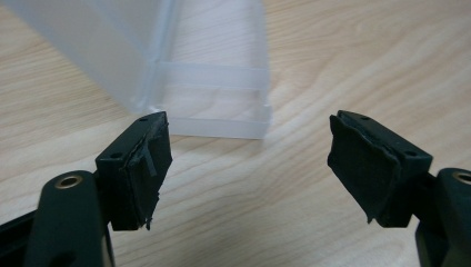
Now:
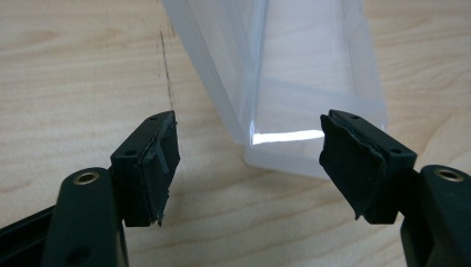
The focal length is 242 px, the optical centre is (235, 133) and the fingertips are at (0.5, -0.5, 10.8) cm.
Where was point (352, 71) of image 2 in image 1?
[251, 37]
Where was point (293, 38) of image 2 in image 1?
[202, 17]
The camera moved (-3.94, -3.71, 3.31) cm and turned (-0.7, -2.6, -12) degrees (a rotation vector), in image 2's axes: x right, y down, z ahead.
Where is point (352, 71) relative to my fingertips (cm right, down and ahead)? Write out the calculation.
Match in image 1: (251, 37)
Lens distortion: small
With the camera's turn undone = (251, 37) rotated by (0.7, 2.6, 12) degrees = (282, 40)
Disparity in x = 282 - 352 = -70 px
Pixels from centre = 282 - 235 = 47 px
Depth = (focal length * move right - pixels from centre * move ahead) / disparity = (242 * (-3.94) - 47 * 3.31) / (-70) = (-953.48 - 155.57) / (-70) = -1109.05 / (-70) = 15.8 cm
Right of the camera = (x - centre x) * depth / focal length = (352 - 235) * 15.8 / 242 = 7.6 cm
Down from the camera = (y - centre y) * depth / focal length = (71 - 133) * 15.8 / 242 = -4.0 cm
From the fingertips = (right, down, depth) - fingertips = (7.6, -4.0, 15.8) - (0.5, -0.5, 10.8) = (7.1, -3.5, 5.0) cm
Between the fingers? no
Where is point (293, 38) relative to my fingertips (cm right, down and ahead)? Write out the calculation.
Match in image 1: (202, 17)
Lens distortion: small
With the camera's turn undone = (202, 17) rotated by (0.7, 2.6, 12) degrees = (238, 10)
Disparity in x = 238 - 293 = -55 px
Pixels from centre = 238 - 235 = 3 px
Depth = (focal length * move right - pixels from centre * move ahead) / disparity = (242 * (-3.94) - 3 * 3.31) / (-55) = (-953.48 - 9.93) / (-55) = -963.41 / (-55) = 17.5 cm
Right of the camera = (x - centre x) * depth / focal length = (293 - 235) * 17.5 / 242 = 4.2 cm
Down from the camera = (y - centre y) * depth / focal length = (38 - 133) * 17.5 / 242 = -6.9 cm
From the fingertips = (right, down, depth) - fingertips = (4.2, -6.9, 17.5) - (0.5, -0.5, 10.8) = (3.7, -6.4, 6.7) cm
Between the fingers? no
